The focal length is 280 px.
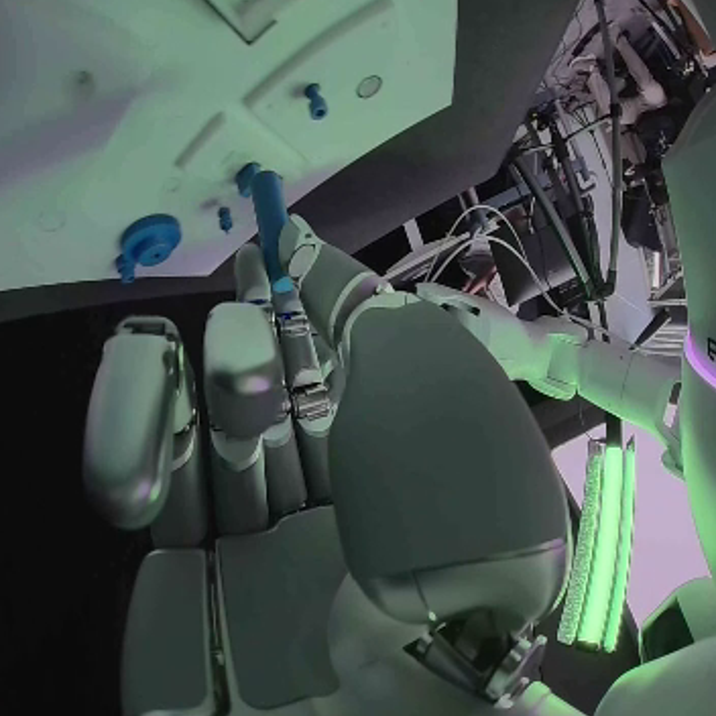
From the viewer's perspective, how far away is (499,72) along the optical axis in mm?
215

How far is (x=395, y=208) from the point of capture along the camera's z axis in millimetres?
527

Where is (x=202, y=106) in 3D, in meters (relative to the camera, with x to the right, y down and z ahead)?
(-0.102, -0.131, 0.131)

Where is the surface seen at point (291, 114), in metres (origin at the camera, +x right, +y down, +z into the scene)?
(-0.051, -0.151, 0.176)

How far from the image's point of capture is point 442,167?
1.391ft

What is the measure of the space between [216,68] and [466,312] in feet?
1.02

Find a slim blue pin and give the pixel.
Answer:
(271, 234)

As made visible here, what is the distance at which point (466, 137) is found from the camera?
0.34m

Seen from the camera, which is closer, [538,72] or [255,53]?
[255,53]

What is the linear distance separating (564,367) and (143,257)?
22.92 inches

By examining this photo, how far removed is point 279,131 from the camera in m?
0.19

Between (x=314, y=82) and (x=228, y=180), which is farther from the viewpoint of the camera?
(x=228, y=180)

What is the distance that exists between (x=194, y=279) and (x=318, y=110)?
13.00 inches

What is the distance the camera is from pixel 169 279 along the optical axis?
13.19 inches

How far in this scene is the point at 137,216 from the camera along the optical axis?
0.18 metres

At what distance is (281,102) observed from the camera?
0.526 feet

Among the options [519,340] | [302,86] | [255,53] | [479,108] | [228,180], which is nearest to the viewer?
[255,53]

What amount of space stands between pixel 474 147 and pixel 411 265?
1.39 metres
